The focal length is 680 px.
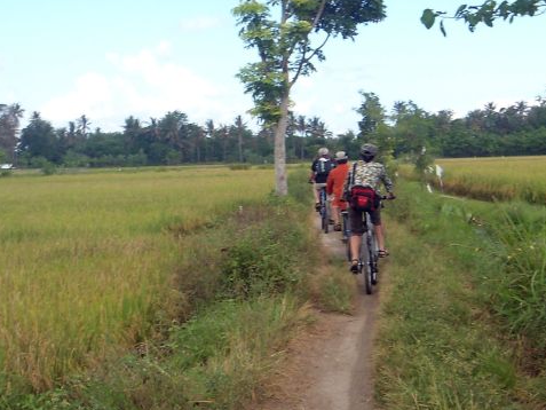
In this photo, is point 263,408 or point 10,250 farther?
point 10,250

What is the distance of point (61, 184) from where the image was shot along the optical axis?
3505 centimetres

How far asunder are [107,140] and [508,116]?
49.7 metres

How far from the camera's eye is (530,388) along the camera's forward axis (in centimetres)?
444

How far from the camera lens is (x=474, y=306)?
6.08m

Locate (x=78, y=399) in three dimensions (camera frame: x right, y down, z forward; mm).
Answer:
(-1244, 1241, 4441)

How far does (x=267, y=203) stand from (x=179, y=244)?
23.4 feet

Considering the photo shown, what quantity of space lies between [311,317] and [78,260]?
3.23 metres

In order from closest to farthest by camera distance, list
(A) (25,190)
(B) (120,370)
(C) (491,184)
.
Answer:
(B) (120,370)
(C) (491,184)
(A) (25,190)

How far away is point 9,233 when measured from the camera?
473 inches

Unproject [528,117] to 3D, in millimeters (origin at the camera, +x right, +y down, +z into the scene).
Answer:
(12590, -4319, 33385)

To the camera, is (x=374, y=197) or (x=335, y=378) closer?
(x=335, y=378)

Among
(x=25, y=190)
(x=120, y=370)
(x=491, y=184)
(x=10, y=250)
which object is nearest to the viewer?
(x=120, y=370)

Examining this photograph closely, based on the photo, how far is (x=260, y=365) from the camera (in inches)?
190

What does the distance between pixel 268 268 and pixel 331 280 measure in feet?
3.39

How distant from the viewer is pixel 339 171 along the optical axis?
399 inches

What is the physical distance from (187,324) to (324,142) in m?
36.1

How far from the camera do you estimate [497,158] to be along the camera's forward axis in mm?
37276

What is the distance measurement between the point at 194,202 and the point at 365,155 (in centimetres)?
1000

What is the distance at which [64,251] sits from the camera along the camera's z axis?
9222 mm

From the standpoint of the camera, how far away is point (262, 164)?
213ft

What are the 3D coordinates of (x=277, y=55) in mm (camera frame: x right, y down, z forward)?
(115, -3654, 16660)

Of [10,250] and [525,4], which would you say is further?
[10,250]
